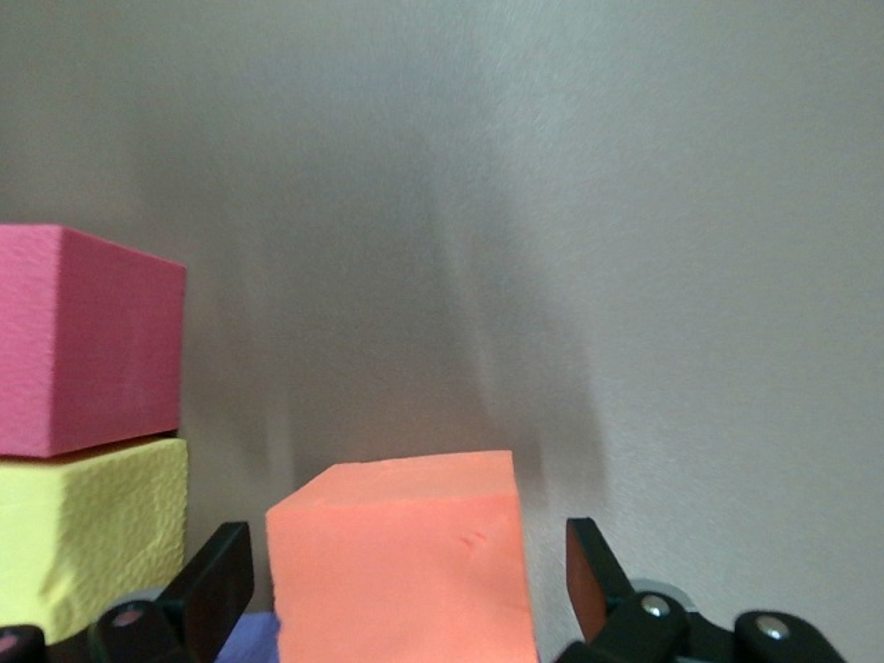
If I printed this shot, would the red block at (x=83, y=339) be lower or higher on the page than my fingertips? Higher
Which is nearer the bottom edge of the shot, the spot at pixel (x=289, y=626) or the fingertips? The spot at pixel (x=289, y=626)
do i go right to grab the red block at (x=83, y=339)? No
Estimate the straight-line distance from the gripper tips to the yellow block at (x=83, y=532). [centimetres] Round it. 9 cm
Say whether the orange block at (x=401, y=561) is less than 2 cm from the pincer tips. No
